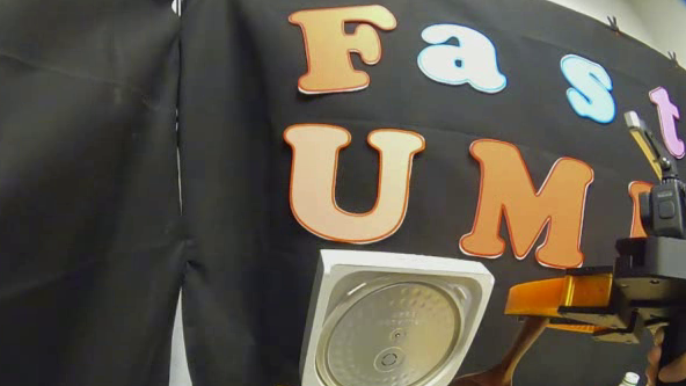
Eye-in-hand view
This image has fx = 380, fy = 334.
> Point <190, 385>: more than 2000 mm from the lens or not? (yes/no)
no
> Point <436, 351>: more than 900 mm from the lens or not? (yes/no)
no
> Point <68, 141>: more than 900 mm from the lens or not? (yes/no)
no
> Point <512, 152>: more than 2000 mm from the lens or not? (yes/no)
no
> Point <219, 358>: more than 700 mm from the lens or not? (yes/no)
yes
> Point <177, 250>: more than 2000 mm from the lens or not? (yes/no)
no
